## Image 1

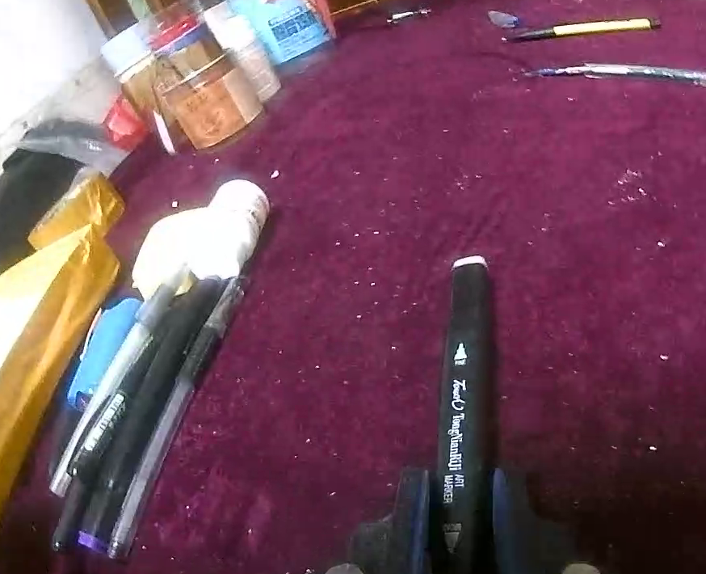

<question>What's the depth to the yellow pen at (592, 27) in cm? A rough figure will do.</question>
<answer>34 cm</answer>
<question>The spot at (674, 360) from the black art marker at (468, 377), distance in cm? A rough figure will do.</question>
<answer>6 cm</answer>
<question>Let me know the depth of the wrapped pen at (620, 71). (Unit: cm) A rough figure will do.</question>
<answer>27 cm</answer>
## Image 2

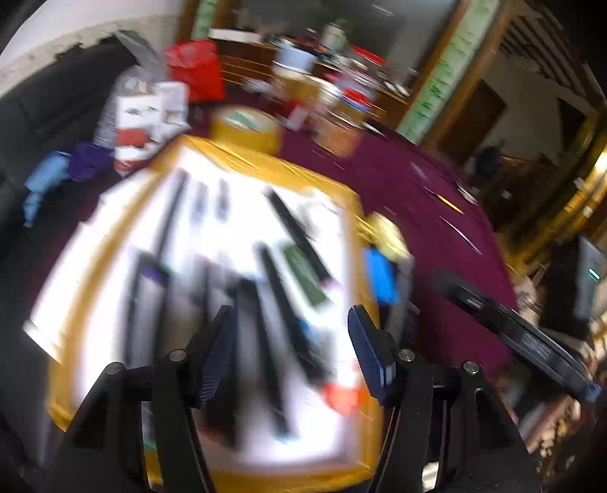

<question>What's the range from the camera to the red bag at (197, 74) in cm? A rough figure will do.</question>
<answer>72 cm</answer>
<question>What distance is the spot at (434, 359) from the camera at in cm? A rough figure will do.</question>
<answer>23 cm</answer>
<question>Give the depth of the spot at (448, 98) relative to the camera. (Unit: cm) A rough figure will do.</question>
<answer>95 cm</answer>
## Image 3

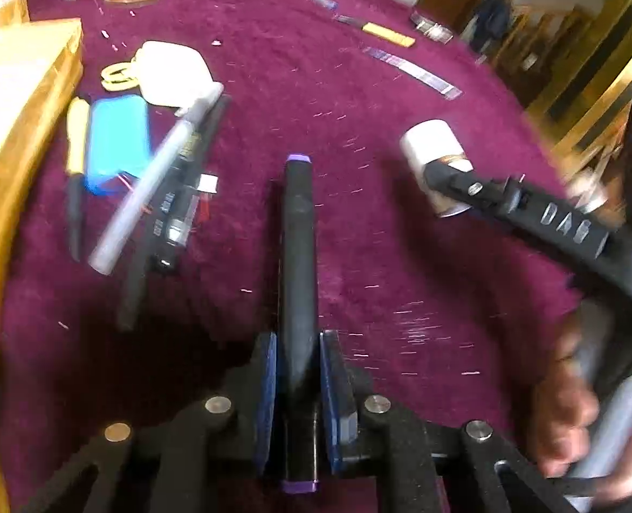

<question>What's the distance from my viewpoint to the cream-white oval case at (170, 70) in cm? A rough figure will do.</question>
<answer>17 cm</answer>
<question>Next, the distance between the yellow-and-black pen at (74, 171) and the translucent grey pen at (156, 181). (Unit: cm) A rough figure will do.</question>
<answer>5 cm</answer>
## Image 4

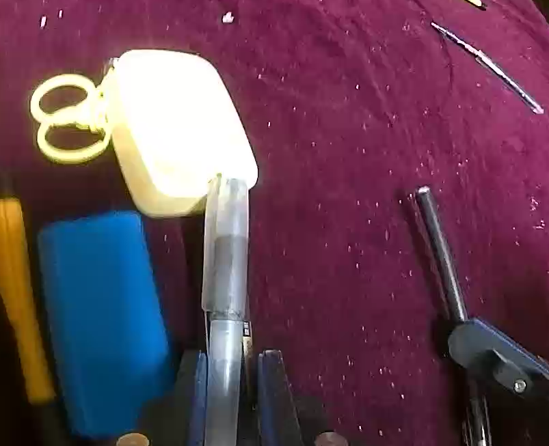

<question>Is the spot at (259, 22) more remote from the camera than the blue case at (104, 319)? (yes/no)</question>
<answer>yes</answer>
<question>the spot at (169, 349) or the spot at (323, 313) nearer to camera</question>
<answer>the spot at (169, 349)</answer>
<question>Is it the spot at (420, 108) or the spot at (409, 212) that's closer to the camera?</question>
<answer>the spot at (409, 212)</answer>
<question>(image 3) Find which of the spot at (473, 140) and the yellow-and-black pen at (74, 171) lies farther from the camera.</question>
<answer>the spot at (473, 140)</answer>
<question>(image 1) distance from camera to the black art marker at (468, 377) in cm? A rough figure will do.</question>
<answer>14 cm</answer>
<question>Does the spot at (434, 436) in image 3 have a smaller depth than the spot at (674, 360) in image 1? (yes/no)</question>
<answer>yes</answer>
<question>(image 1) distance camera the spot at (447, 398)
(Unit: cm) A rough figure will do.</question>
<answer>13 cm</answer>
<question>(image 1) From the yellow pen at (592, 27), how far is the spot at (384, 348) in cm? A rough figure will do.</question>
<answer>35 cm</answer>
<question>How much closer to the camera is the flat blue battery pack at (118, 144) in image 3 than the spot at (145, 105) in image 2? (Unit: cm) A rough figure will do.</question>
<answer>41 cm</answer>
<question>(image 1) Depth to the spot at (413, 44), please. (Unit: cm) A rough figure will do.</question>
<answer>48 cm</answer>
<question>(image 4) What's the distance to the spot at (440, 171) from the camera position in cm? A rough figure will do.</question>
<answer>22 cm</answer>
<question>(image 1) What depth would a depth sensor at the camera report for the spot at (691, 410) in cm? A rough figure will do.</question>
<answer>11 cm</answer>
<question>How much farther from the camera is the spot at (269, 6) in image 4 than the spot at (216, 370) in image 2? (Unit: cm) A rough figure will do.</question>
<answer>14 cm</answer>
